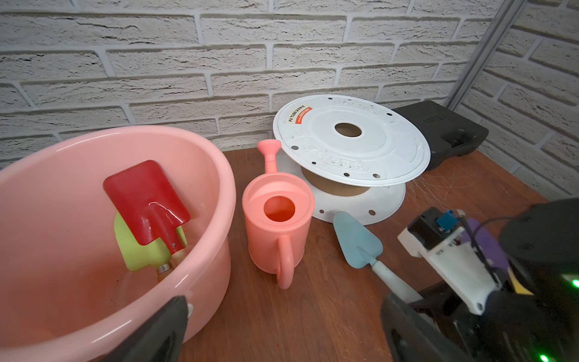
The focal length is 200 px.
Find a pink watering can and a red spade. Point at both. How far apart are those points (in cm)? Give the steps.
Pink watering can: pixel (275, 225), depth ~ 23.8 cm
Red spade: pixel (147, 201), depth ~ 25.1 cm
Difference in the image plane ~ 16.1 cm
Depth difference = 25.1 - 23.8 = 1.3 cm
Distance = sqrt(difference in the image plane**2 + depth difference**2) = sqrt(16.1**2 + 1.3**2) = 16.2 cm
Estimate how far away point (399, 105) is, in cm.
60.6
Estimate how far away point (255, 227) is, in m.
0.242
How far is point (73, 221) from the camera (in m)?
0.231
